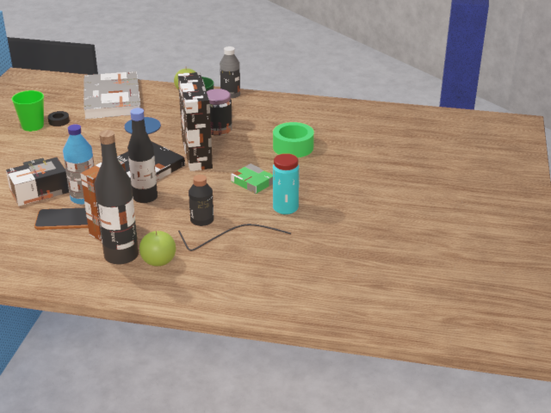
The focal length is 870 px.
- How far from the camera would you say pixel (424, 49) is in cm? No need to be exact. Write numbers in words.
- four hundred eighty-four centimetres
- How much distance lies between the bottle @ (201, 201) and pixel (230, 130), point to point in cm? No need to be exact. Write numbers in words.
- forty-five centimetres
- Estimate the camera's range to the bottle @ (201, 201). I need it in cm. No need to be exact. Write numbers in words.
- one hundred ninety-six centimetres
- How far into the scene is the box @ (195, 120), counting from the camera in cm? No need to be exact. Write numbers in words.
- two hundred thirteen centimetres
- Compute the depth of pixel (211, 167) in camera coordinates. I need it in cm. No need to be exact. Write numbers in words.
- two hundred twenty-one centimetres
